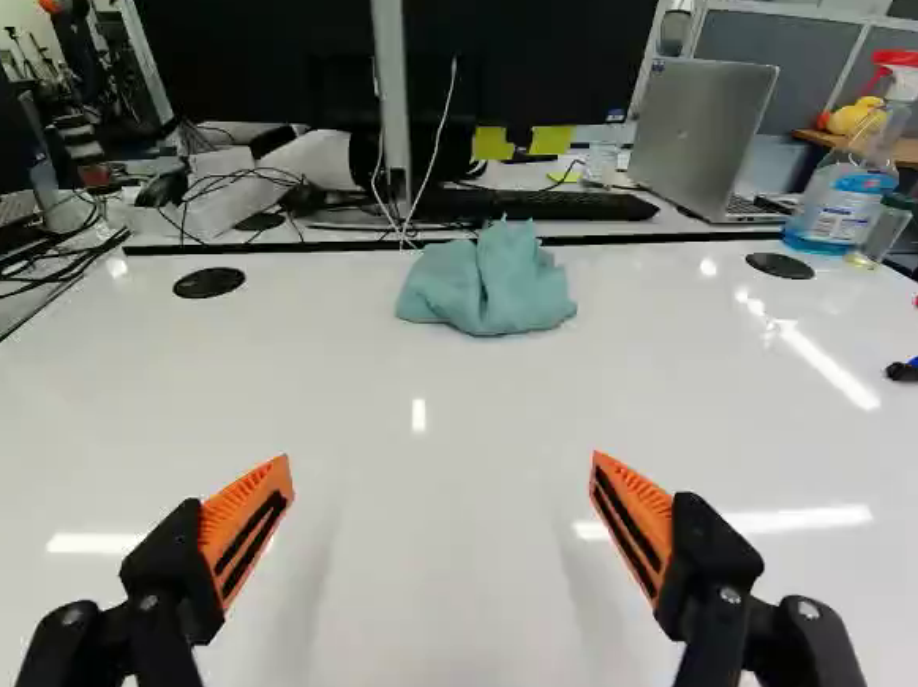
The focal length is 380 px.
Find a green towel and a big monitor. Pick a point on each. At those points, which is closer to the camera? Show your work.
Green towel: at (489, 283), depth ~ 45.5 cm
Big monitor: at (553, 51), depth ~ 57.1 cm
Comparison: 45.5 < 57.1
Closer to the camera: green towel
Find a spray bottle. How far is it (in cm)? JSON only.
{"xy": [839, 202], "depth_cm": 54.3}
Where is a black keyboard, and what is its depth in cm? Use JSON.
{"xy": [553, 206], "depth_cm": 66.1}
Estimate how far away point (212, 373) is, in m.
0.365
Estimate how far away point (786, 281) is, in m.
0.519
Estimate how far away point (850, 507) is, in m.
0.261
